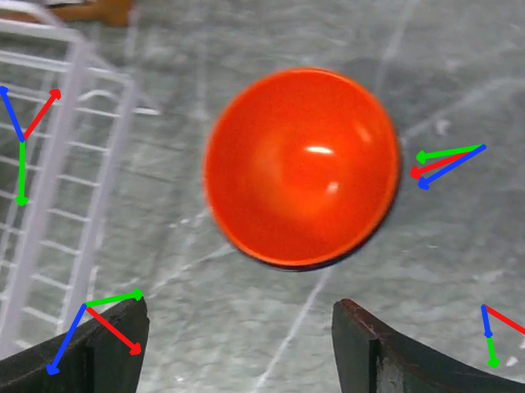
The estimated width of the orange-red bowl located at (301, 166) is 4.5 inches.
